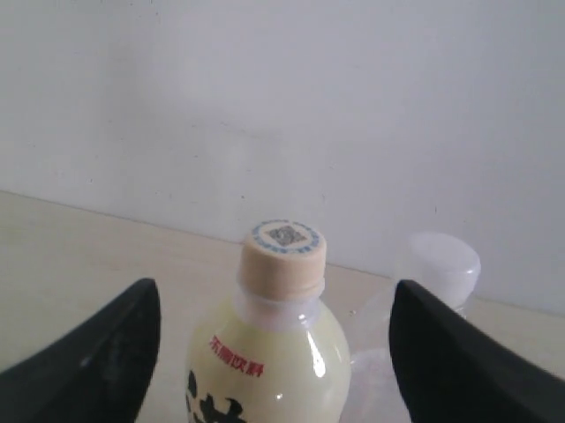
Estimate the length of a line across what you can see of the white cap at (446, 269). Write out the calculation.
Real size ≈ 9.3 cm
Opposite edges: (401, 248), (475, 282)
Size in pixels = √((475 − 401)² + (282 − 248)²) = 81 px
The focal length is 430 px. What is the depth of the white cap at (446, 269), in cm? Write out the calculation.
Depth = focal length × real size / size in pixels = 430 × 9.3 / 81 = 49.4 cm
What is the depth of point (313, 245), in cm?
15.1
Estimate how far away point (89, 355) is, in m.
0.078
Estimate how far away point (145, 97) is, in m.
0.514
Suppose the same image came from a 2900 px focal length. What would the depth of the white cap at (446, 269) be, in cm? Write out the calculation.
Depth = focal length × real size / size in pixels = 2900 × 9.3 / 81 = 333.0 cm
